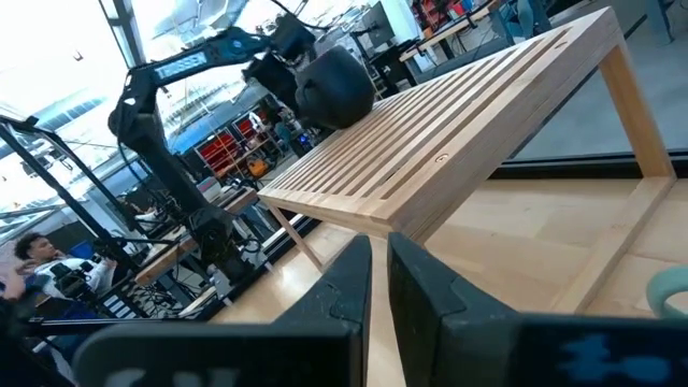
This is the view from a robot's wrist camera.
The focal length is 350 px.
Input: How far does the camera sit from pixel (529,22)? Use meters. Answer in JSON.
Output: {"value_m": 2.982}
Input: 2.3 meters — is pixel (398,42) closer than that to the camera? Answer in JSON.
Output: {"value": false}
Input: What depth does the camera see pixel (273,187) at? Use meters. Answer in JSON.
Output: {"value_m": 0.503}
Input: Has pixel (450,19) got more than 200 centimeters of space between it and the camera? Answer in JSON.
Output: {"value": true}
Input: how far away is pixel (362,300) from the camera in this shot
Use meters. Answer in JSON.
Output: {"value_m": 0.066}
